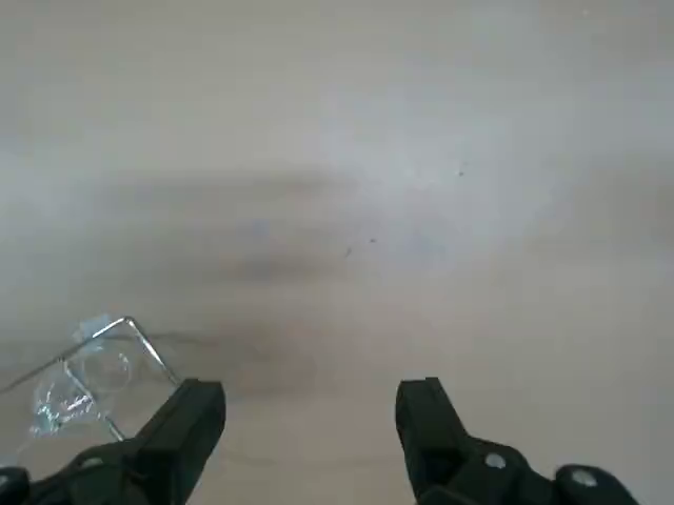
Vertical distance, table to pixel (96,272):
0.0cm
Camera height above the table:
51.9cm
